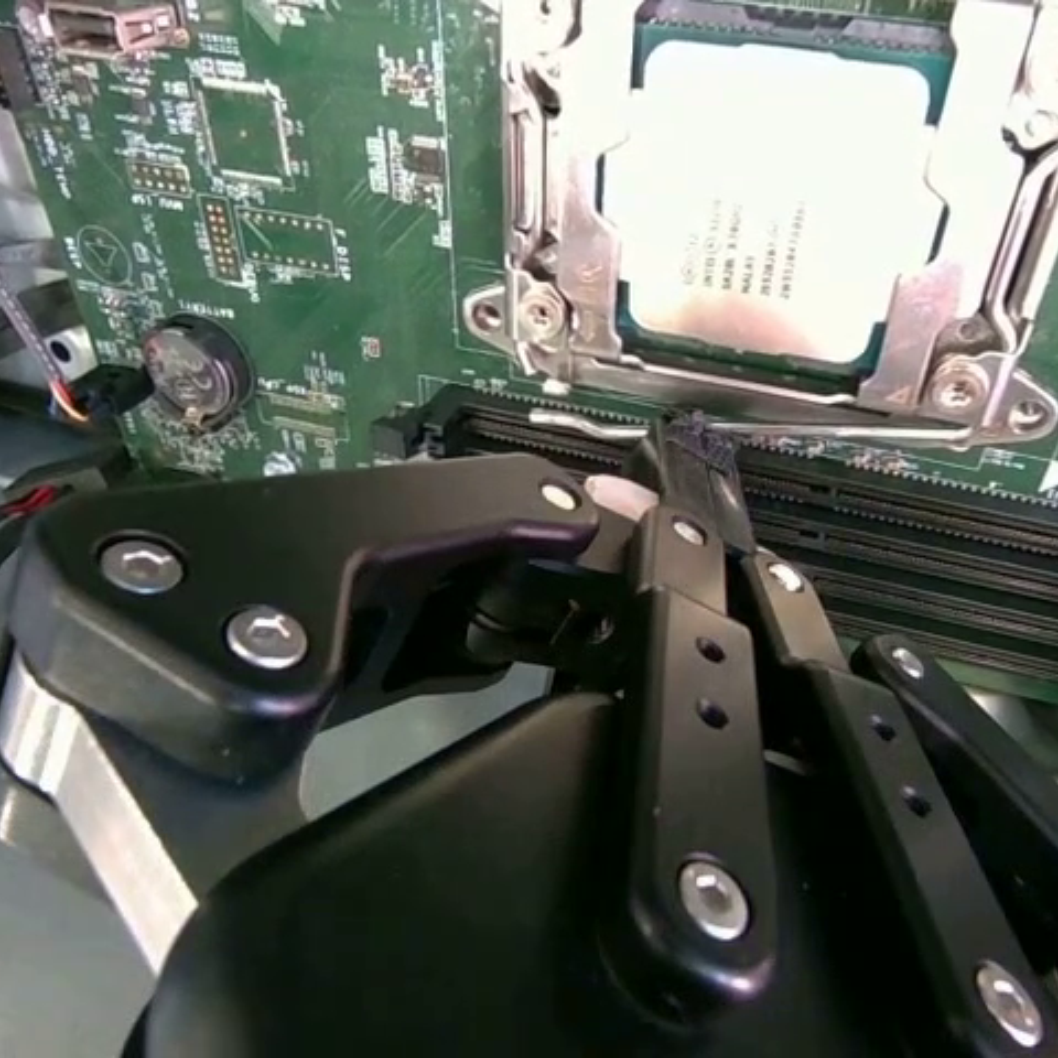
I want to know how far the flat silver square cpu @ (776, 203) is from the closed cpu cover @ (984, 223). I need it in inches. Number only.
1.1
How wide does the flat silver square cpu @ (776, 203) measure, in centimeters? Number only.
4.7
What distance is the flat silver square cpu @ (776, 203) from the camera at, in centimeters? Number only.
12.6
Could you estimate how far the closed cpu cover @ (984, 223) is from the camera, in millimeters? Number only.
121
